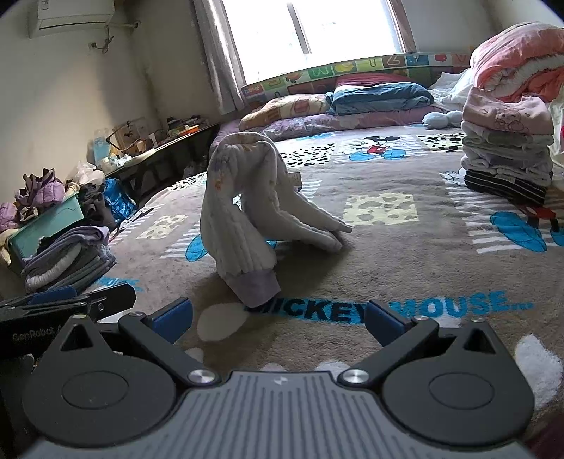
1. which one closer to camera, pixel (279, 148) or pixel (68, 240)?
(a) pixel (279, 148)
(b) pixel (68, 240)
b
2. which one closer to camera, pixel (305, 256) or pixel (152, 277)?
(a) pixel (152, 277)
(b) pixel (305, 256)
b
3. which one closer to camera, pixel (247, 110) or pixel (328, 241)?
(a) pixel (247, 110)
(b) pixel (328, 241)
b
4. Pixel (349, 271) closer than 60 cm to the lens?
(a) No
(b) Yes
b
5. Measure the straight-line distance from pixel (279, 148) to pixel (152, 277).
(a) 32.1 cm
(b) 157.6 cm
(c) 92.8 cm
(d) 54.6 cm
c
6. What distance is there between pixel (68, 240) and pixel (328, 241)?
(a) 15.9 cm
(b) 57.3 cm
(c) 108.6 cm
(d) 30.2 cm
b
